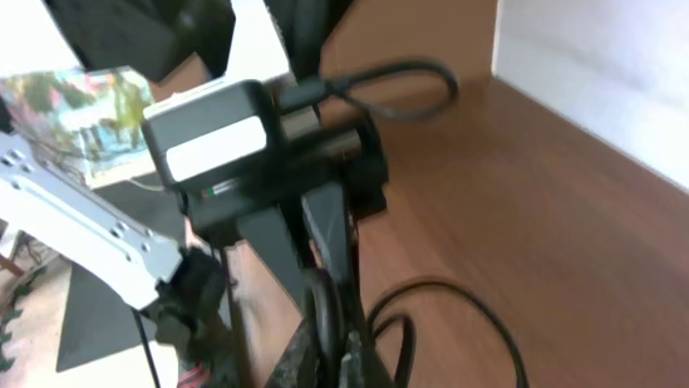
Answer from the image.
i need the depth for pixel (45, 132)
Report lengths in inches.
about 92.9 inches

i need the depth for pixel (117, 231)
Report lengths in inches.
about 15.4 inches

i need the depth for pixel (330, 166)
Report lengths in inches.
about 7.5 inches

